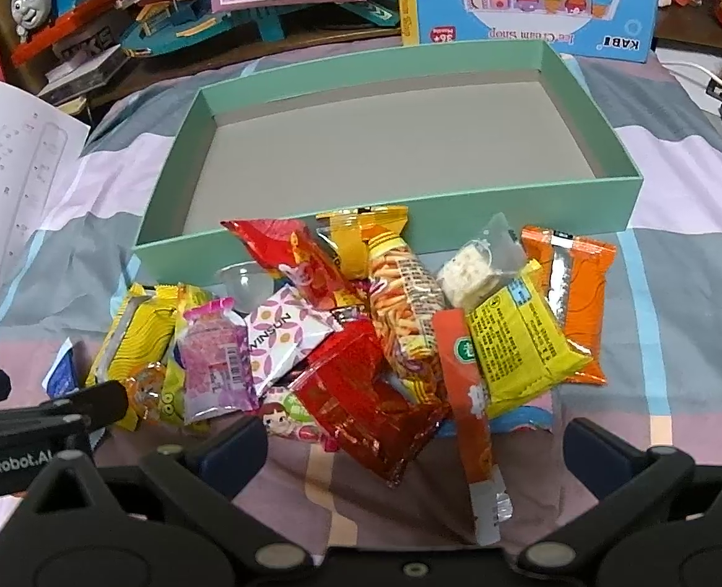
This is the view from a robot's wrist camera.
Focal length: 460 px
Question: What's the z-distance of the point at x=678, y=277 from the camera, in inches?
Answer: 11.1 in

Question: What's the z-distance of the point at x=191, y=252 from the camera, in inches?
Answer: 12.7 in

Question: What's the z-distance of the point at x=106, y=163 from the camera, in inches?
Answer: 20.3 in

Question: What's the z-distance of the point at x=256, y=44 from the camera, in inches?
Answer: 23.8 in

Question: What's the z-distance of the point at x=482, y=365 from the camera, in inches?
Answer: 10.1 in

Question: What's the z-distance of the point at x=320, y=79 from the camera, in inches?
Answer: 17.9 in

